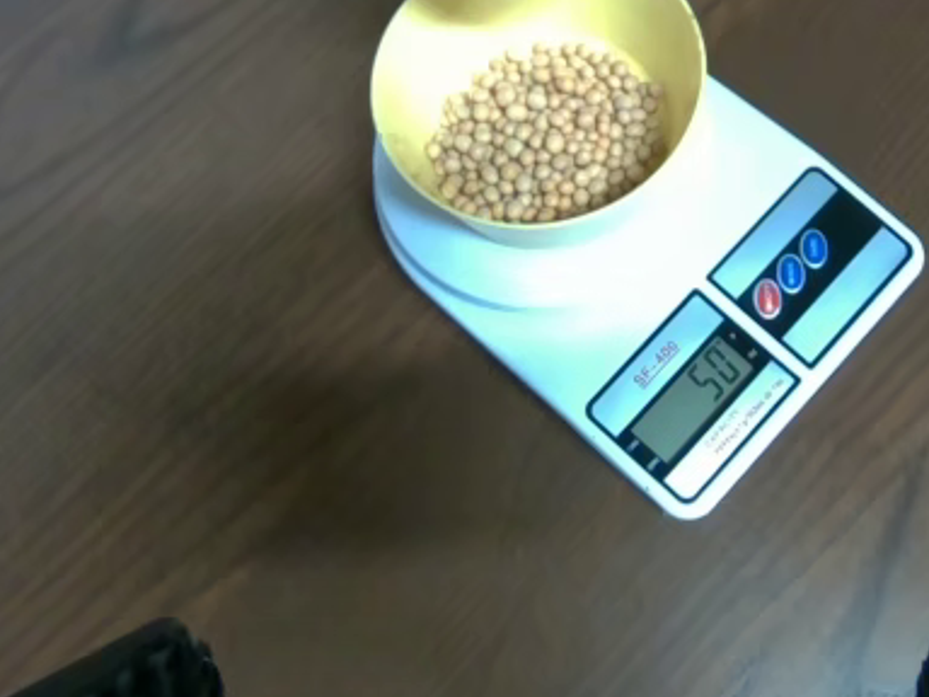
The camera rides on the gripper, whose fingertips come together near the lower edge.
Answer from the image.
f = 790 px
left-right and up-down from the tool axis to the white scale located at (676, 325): right: 42 mm, down: 41 mm
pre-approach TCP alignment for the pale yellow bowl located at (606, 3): right: 13 mm, up: 75 mm
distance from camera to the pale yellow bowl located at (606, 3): 306 mm
